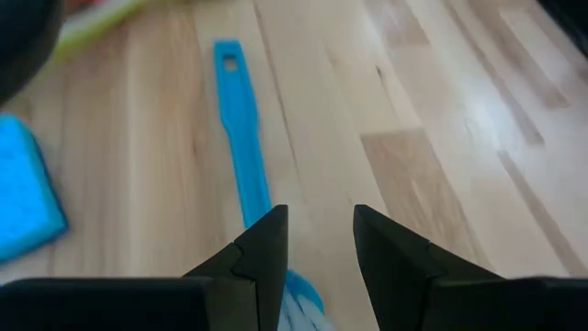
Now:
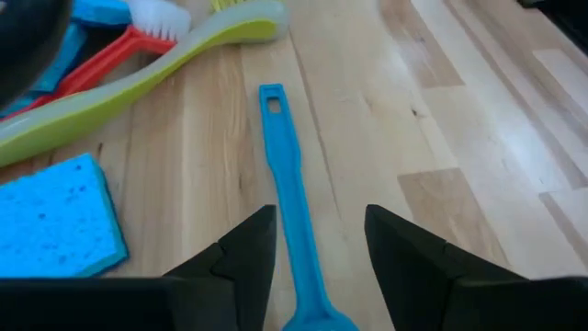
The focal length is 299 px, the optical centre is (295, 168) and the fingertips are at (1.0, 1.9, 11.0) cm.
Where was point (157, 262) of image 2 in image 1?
[103, 233]
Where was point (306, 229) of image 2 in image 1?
[261, 191]
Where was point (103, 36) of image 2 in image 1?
out of view
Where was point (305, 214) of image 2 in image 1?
[261, 178]
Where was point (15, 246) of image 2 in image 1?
out of view
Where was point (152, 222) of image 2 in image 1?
[94, 190]
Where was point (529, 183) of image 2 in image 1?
[488, 141]
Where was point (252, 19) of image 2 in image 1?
out of view
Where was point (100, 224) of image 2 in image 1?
[30, 193]
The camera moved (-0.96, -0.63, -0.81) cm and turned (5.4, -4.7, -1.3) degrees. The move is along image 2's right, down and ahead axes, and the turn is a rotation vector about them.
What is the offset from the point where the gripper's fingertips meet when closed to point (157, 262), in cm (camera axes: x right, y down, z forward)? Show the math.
Same point in image 1: (103, 233)
Lens distortion: small
Without the rotation = (103, 233) rotated by (-5.4, 4.7, 1.3) degrees = (130, 255)
Disparity in x = 130 - 157 = -27 px
Pixels from centre = 130 - 295 = -165 px
Depth = (focal length * move right - pixels from centre * move ahead) / disparity = (299 * (-0.96) - (-165) * (-0.81)) / (-27) = (-287.04 - 133.65) / (-27) = -420.69 / (-27) = 15.6 cm
Right of the camera = (x - centre x) * depth / focal length = (157 - 295) * 15.6 / 299 = -7.2 cm
Down from the camera = (y - centre y) * depth / focal length = (262 - 168) * 15.6 / 299 = 4.9 cm
Offset = (right, down, depth) - fingertips = (-7.2, 4.9, 15.6) - (1.0, 1.9, 11.0) = (-8.2, 3.0, 4.6) cm
Between the fingers? no
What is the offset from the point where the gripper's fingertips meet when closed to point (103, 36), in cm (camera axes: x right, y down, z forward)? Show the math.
Same point in image 1: out of view, so can't triangulate
Depth by eye: about 21.9 cm
Right of the camera: about -14.3 cm
Down from the camera: about -9.8 cm
Offset = (right, down, depth) - fingertips = (-14.3, -9.8, 21.9) - (1.0, 1.9, 11.0) = (-15.3, -11.7, 10.9) cm
Between the fingers? no
